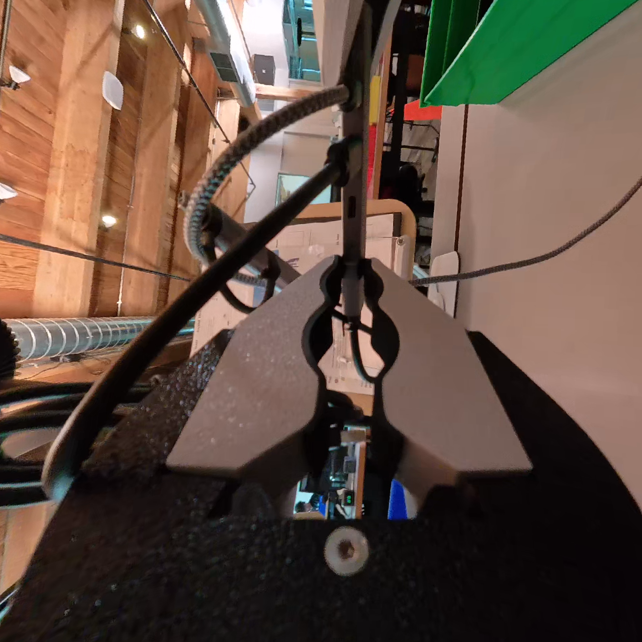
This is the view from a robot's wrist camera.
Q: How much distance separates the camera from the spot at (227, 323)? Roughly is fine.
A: 29 inches
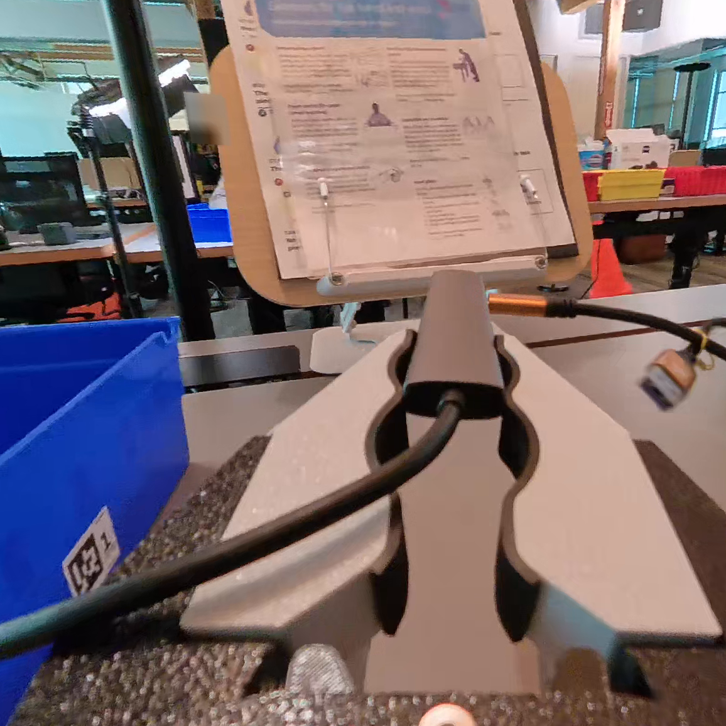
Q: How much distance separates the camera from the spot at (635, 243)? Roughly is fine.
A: 180 inches
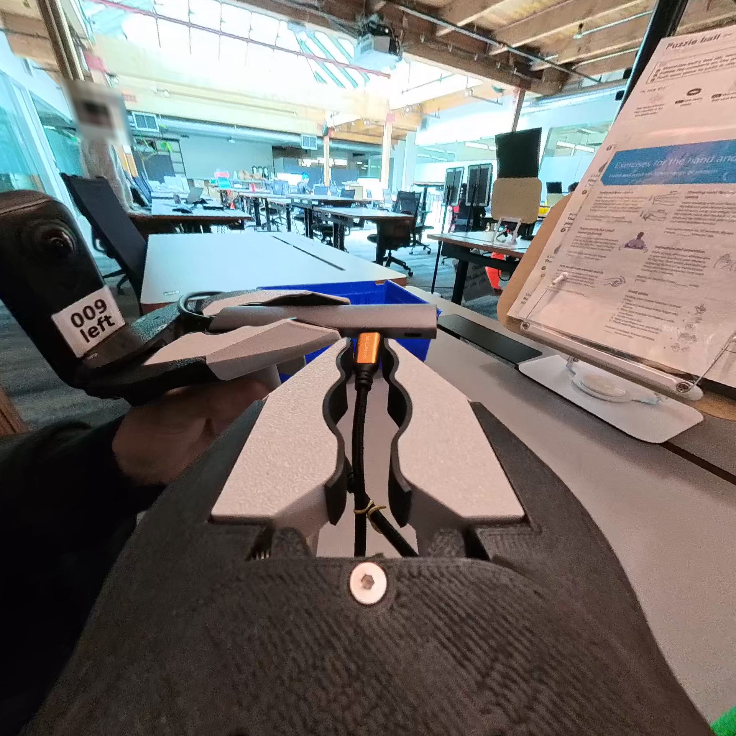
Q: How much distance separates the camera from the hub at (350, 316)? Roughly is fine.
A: 6 inches
